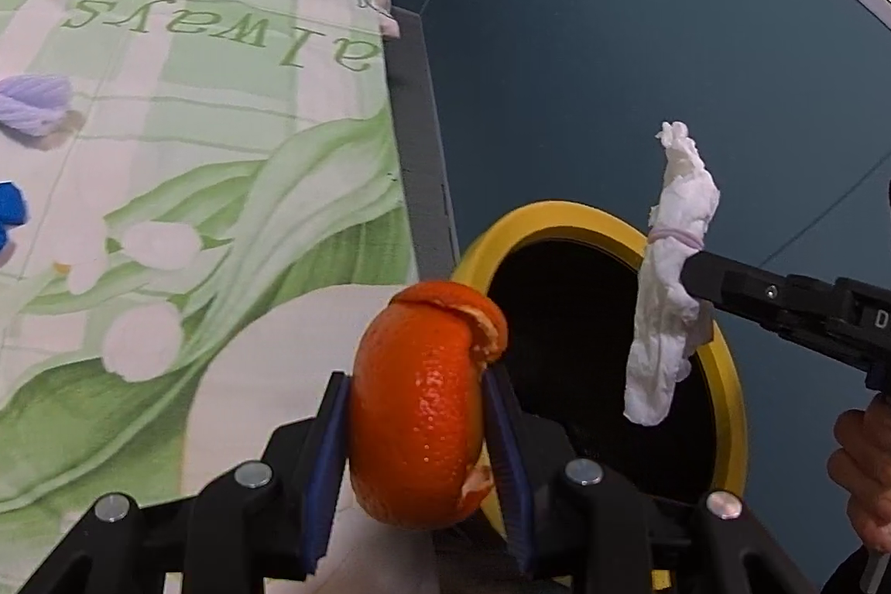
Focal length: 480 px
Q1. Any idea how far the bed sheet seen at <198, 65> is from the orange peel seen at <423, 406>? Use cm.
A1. 38.6 cm.

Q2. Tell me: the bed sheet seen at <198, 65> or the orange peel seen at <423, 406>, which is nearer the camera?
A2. The orange peel.

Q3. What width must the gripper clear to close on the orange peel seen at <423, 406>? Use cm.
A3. 3.0 cm.

